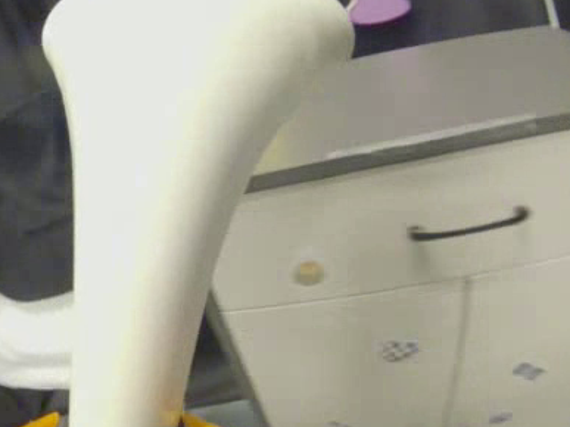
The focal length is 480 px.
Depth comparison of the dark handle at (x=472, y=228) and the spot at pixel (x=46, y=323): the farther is the spot at pixel (x=46, y=323).
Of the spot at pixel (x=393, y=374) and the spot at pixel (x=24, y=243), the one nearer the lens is the spot at pixel (x=24, y=243).
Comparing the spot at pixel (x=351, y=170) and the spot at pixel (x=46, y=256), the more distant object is the spot at pixel (x=46, y=256).
